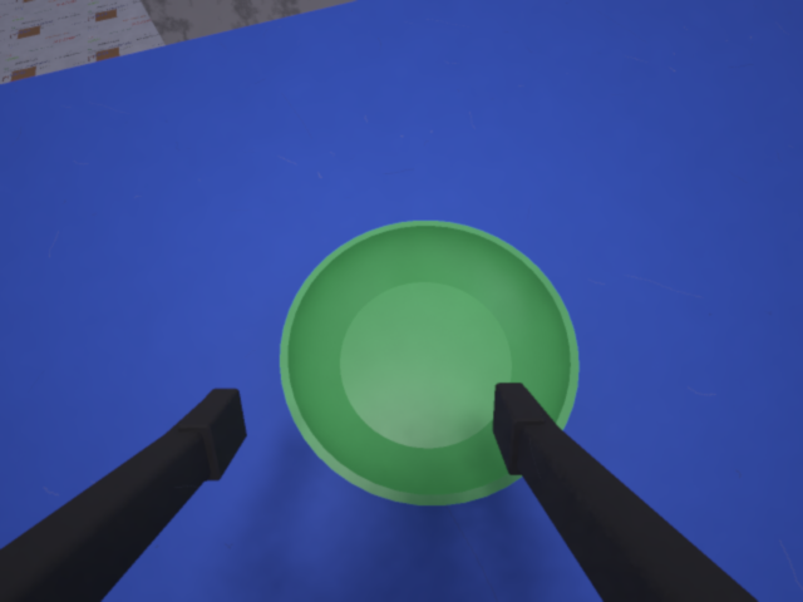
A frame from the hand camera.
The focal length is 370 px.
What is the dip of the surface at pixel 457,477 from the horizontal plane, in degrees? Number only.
57
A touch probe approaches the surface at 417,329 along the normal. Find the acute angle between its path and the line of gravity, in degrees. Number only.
0
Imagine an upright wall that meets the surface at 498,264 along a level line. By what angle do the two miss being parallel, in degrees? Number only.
27
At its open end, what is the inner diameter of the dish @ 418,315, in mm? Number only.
113
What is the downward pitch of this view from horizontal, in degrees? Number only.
64
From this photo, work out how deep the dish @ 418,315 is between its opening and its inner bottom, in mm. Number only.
25
